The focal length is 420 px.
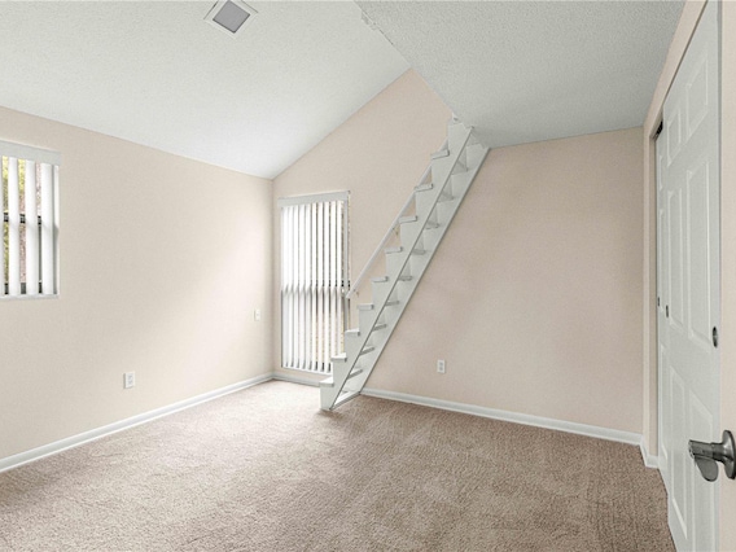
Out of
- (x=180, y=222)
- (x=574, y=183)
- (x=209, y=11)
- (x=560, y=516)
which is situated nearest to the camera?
(x=560, y=516)

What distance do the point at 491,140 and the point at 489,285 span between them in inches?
47.3

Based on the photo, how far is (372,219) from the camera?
420 cm

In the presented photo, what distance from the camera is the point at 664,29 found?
1.79 meters

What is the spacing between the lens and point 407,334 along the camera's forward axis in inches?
158

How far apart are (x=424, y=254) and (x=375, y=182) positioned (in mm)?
928

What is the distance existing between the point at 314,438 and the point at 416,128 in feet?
9.42

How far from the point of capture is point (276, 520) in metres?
2.18

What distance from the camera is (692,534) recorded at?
1529 mm

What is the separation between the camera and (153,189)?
364 cm

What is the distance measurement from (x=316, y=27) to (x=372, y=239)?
1.90 metres

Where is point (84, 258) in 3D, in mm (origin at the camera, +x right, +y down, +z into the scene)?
(-2097, -130, 3180)

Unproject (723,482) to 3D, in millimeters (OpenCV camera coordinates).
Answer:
(898, 521, 1030)

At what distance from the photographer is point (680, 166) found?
167 cm

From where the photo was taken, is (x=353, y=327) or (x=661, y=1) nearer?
(x=661, y=1)

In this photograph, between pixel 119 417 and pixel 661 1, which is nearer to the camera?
pixel 661 1

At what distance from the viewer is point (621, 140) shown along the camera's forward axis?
304 centimetres

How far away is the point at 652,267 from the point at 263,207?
12.3 ft

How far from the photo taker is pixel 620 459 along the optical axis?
277 centimetres

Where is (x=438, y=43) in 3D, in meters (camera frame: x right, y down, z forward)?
(0.34, -1.12, 2.00)

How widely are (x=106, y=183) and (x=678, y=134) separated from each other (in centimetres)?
368

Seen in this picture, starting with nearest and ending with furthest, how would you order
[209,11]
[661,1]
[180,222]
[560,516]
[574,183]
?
[661,1]
[560,516]
[209,11]
[574,183]
[180,222]

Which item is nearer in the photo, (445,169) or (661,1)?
(661,1)
